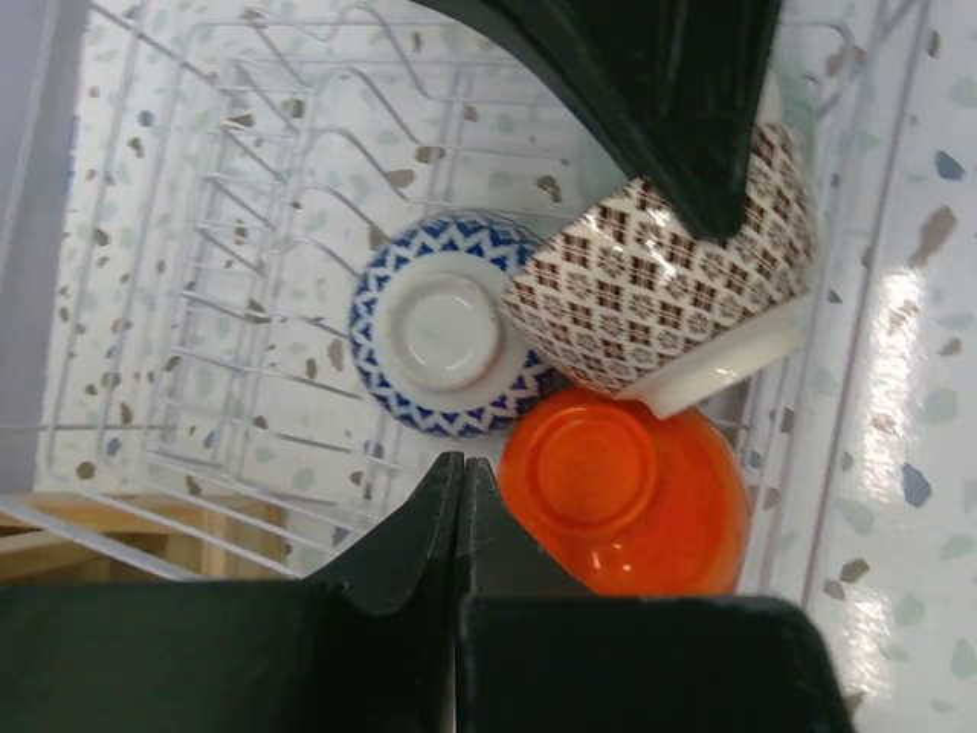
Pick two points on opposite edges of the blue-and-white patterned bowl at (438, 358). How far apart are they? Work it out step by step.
True size ~ 10.0 cm
Edge pixels: (434, 215), (465, 436)
Size in pixels = sqrt((465 - 434)**2 + (436 - 215)**2) = 223 px
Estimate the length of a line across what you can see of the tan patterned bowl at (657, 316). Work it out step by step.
True size ~ 9.2 cm
Edge pixels: (544, 353), (811, 216)
Size in pixels = sqrt((811 - 544)**2 + (353 - 216)**2) = 300 px
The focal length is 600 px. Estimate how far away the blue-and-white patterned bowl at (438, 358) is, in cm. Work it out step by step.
Distance from the camera = focal length * true size / size in pixels = 600 * 10.0 / 223 = 26.9 cm
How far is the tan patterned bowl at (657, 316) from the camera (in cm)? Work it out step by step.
Distance from the camera = focal length * true size / size in pixels = 600 * 9.2 / 300 = 18.4 cm
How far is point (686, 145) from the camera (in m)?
0.151
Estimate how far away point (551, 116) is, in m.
0.339
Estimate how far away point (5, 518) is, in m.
0.388
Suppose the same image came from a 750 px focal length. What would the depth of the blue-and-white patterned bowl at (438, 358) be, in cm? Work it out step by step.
Distance from the camera = focal length * true size / size in pixels = 750 * 10.0 / 223 = 33.6 cm
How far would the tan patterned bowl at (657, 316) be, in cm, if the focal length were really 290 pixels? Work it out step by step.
Distance from the camera = focal length * true size / size in pixels = 290 * 9.2 / 300 = 8.9 cm
